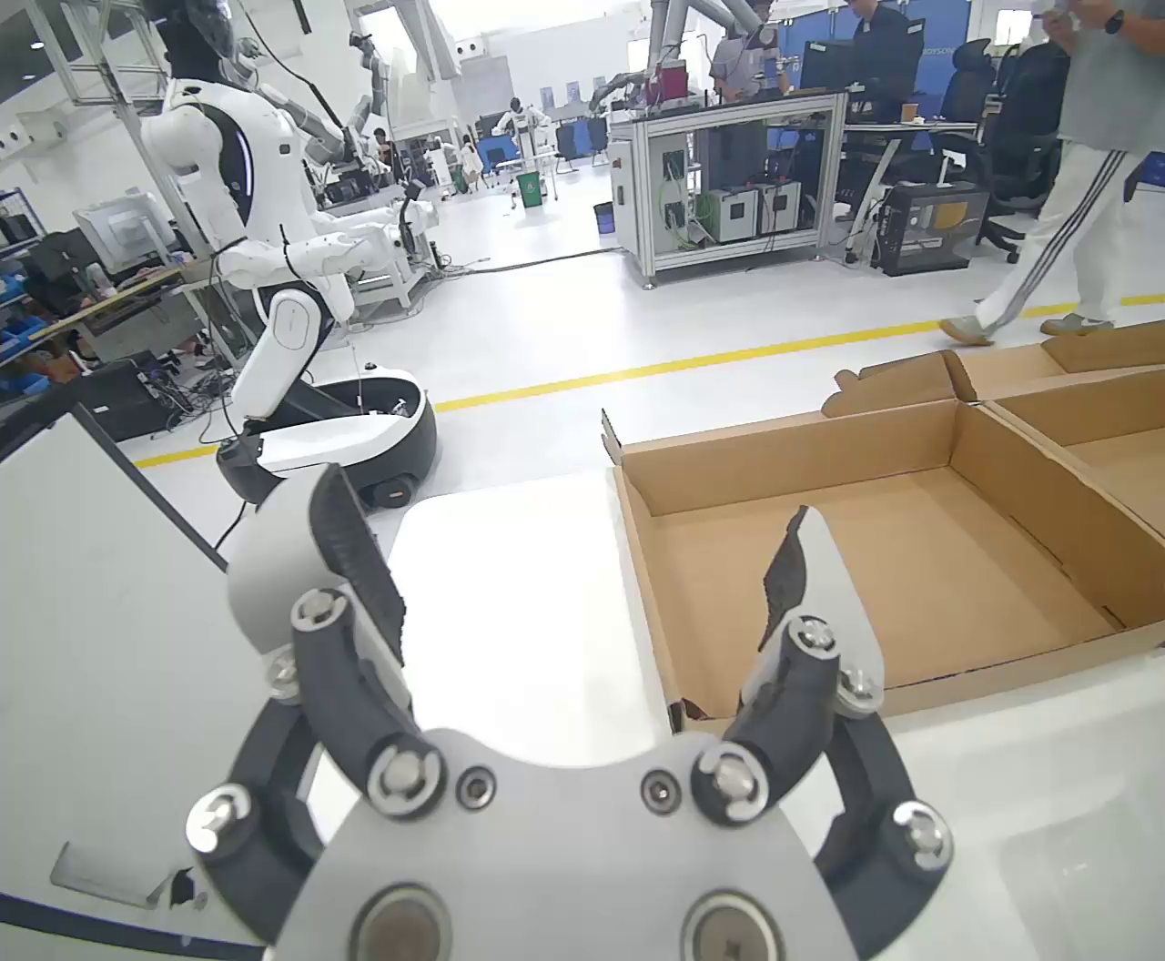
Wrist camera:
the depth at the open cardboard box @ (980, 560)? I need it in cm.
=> 31
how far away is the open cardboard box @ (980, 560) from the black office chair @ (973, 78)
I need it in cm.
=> 353
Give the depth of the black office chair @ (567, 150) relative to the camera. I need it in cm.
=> 573
